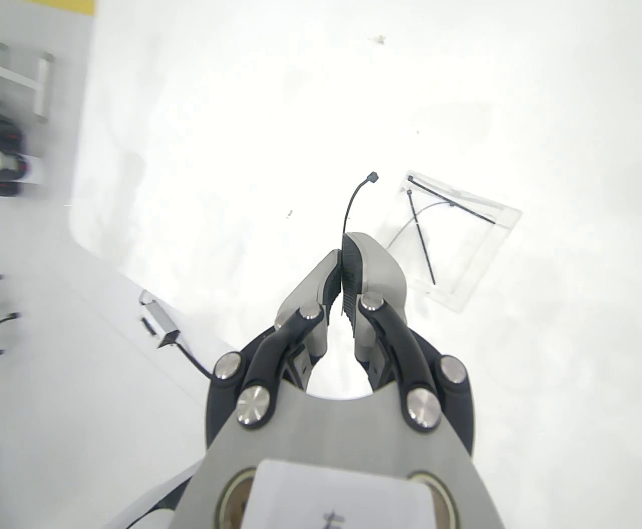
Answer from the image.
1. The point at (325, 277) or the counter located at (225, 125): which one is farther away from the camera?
the counter located at (225, 125)
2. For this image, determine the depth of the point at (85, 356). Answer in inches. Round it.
~67 in
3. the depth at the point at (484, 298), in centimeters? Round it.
~21 cm
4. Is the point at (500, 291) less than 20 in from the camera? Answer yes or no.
yes
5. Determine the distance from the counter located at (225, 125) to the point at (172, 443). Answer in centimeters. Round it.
~200 cm
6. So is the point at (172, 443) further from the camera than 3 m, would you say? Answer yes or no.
no
